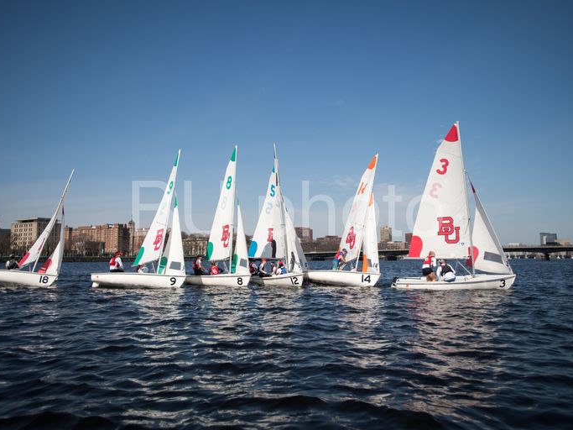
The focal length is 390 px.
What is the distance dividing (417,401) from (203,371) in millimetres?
3900

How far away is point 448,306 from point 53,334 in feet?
46.2

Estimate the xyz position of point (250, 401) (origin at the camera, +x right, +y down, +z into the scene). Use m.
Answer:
(-0.54, 2.82, 5.82)

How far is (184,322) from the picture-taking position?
12.7m

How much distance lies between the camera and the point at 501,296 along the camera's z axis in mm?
18775

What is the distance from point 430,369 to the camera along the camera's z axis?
7.43m

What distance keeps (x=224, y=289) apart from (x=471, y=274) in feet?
49.0

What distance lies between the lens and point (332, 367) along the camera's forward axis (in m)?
7.68

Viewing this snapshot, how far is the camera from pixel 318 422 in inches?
202

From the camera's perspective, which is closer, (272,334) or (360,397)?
(360,397)

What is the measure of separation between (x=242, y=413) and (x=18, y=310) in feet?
44.4

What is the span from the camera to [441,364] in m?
7.81

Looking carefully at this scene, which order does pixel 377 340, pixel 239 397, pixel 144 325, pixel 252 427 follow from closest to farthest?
1. pixel 252 427
2. pixel 239 397
3. pixel 377 340
4. pixel 144 325

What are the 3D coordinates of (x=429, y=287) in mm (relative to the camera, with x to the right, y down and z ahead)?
(7883, 3999, 21178)

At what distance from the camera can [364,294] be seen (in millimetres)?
20955

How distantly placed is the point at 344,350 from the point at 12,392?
646 centimetres

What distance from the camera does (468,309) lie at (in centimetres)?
1488

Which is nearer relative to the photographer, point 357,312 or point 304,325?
point 304,325

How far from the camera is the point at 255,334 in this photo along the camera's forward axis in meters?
10.9

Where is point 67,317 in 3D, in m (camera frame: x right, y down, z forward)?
(-7.62, 3.59, 13.40)

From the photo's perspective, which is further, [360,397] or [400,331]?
[400,331]

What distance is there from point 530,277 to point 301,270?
26.4 metres

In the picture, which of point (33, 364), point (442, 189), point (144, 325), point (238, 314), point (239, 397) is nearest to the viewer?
point (239, 397)
